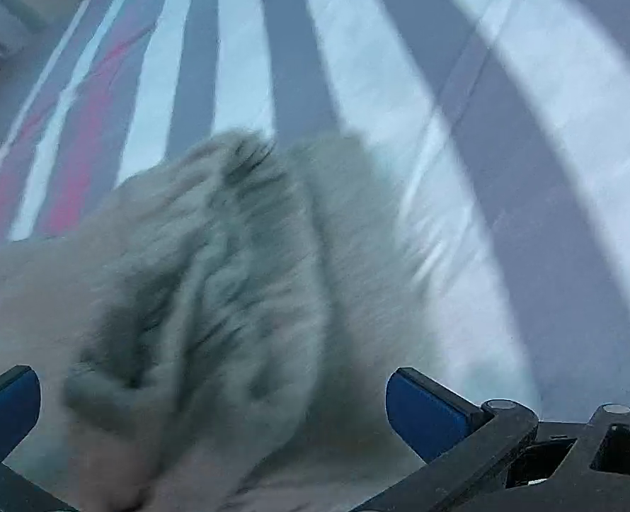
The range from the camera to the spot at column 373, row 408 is 0.183 m.
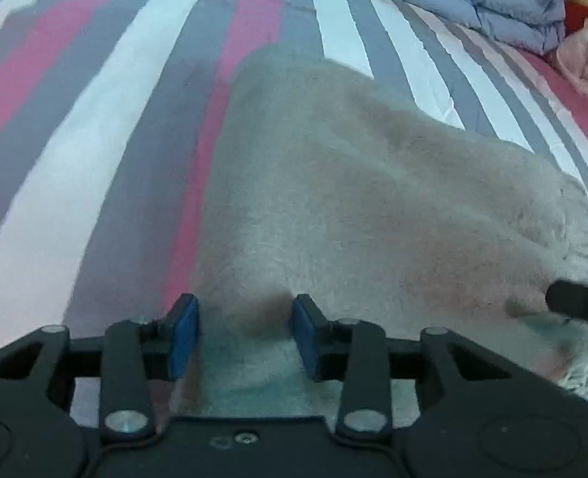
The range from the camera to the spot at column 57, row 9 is 0.266 m.
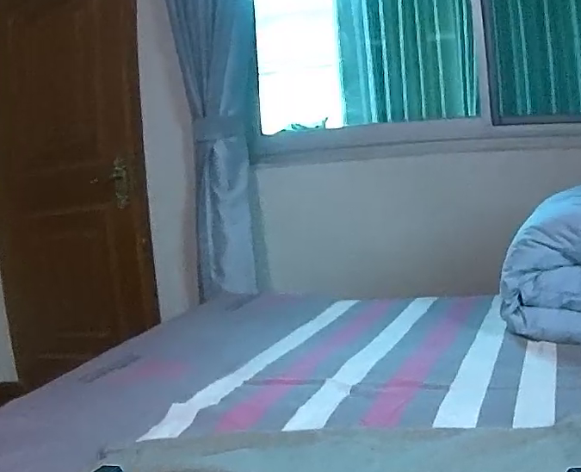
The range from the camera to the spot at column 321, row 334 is 1.504 m.
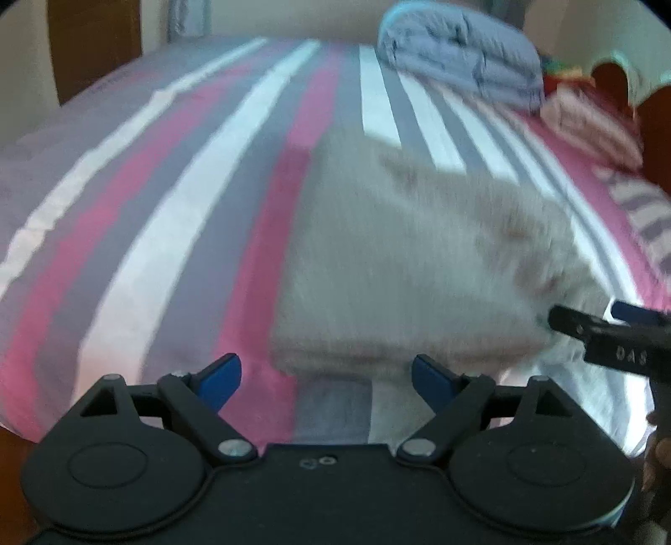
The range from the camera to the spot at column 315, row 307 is 0.163 m.
